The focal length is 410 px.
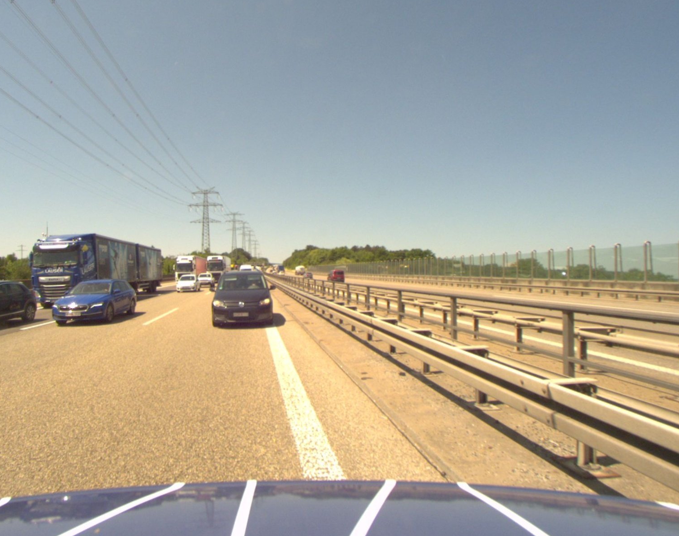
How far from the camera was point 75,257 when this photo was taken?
62.5 ft

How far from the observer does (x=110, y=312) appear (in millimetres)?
12393

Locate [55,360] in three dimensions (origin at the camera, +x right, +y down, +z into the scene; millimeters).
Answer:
(-5729, 1856, 7201)

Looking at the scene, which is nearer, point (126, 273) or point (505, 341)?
point (505, 341)

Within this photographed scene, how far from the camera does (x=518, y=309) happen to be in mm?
21338

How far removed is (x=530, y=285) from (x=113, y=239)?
32.3 meters

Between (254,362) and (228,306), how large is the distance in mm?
3702

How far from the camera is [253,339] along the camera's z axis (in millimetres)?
9964

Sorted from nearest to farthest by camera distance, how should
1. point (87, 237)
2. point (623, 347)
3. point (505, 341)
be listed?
point (623, 347) → point (505, 341) → point (87, 237)

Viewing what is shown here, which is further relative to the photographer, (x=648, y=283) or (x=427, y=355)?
(x=648, y=283)

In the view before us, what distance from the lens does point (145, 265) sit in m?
29.9

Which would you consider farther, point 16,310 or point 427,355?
point 16,310

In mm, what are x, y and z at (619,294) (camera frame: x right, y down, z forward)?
(17274, 1782, 31076)

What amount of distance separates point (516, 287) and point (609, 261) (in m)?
7.81

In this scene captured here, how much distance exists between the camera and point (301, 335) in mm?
10544

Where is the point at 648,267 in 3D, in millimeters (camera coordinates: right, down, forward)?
(17717, 9, 29242)

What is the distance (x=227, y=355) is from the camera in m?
8.06

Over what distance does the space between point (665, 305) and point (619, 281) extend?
5086mm

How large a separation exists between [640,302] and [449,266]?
27022 millimetres

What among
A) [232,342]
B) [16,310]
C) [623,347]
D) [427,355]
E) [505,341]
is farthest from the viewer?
[16,310]

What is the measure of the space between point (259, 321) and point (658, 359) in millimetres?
7822

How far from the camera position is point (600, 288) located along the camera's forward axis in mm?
32531

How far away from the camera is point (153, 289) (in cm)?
3224
